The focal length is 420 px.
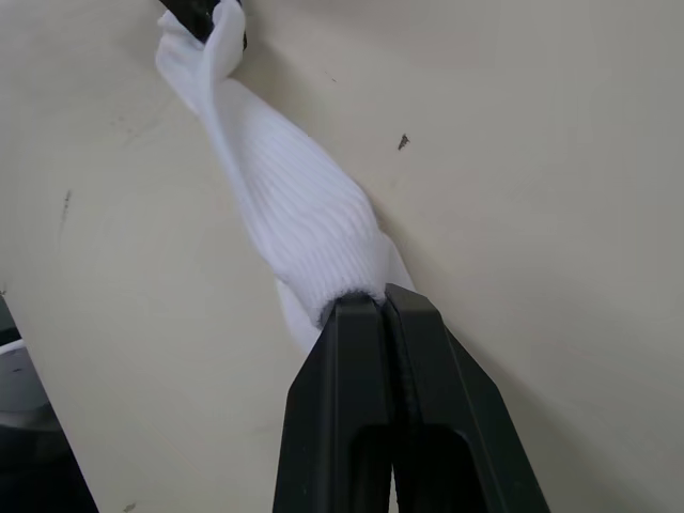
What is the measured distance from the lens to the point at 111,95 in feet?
0.707

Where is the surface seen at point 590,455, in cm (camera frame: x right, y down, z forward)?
(6.6, 5.3, 10.8)

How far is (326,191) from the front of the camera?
0.421 ft

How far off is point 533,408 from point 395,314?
2.68 inches

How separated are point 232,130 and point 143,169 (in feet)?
0.220

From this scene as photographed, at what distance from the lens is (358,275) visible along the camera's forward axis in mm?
94

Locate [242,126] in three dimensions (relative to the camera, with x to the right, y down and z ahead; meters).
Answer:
(-0.035, -0.046, 0.149)

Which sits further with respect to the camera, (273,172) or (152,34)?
(152,34)

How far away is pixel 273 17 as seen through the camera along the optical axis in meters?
0.209

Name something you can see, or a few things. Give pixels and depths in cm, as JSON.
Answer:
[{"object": "ribbed cuff", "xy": [336, 280], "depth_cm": 9.5}]

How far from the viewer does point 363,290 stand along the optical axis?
0.090m

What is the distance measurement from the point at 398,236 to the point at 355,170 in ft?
0.110

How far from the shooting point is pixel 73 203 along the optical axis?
0.634ft

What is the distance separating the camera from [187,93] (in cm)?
19.6

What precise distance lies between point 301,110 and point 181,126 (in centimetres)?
6.0

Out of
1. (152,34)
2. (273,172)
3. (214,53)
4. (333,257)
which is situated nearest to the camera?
(333,257)

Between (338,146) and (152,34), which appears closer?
(338,146)

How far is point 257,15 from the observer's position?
212 mm
